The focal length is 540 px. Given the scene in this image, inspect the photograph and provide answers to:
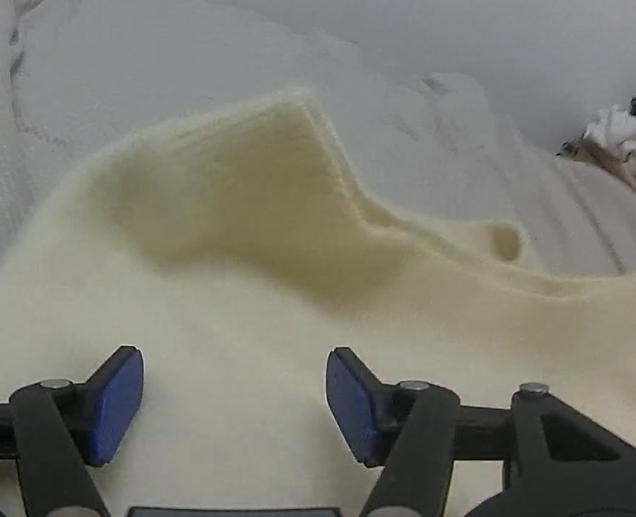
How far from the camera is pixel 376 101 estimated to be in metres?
0.650

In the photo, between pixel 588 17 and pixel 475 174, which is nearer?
pixel 475 174

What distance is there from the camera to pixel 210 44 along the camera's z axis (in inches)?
24.41

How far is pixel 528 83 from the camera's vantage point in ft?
3.946

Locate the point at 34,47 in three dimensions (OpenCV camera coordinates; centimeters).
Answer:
(-27.1, -20.6, 45.0)

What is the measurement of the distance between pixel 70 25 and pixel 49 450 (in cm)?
57.8

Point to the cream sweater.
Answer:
(238, 286)

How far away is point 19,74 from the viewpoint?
404 millimetres

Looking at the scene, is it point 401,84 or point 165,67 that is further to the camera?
point 401,84

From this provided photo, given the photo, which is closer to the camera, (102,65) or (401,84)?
(102,65)

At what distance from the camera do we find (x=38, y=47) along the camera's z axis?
451mm

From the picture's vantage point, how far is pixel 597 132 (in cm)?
111.9

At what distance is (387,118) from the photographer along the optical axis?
61.5cm

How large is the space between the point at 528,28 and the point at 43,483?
1323 millimetres

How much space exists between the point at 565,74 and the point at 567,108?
3.34 inches

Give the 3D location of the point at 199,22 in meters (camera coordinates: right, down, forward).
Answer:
(-0.152, -0.317, 0.672)

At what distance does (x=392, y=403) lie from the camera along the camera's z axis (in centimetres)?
11.0

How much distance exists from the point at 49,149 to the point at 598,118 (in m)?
1.239
